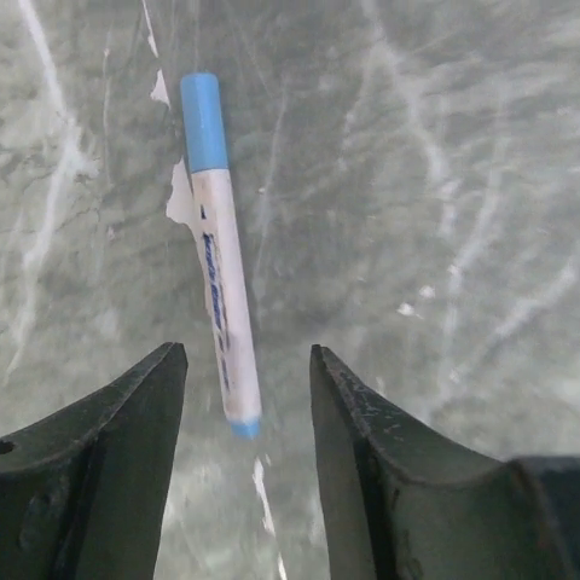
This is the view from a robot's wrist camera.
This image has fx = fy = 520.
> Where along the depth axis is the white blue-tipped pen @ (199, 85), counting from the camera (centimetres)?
16.7 cm
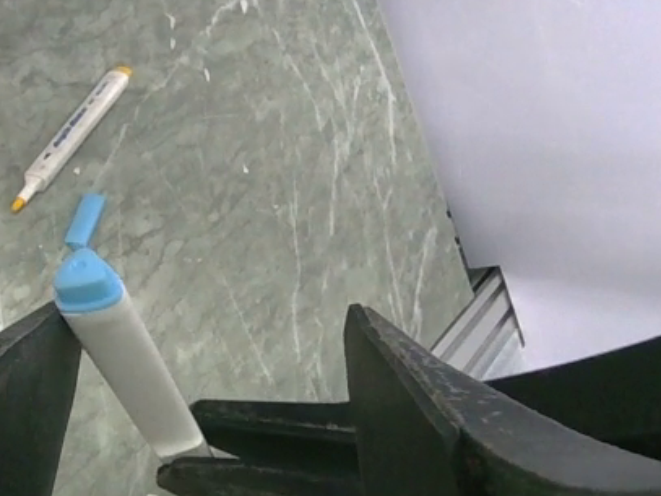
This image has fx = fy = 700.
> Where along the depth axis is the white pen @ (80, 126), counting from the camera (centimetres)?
36.5 cm
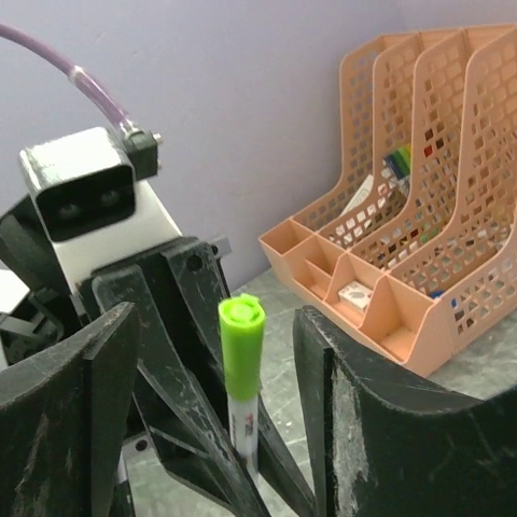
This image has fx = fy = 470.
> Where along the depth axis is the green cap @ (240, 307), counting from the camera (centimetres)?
12.1 cm
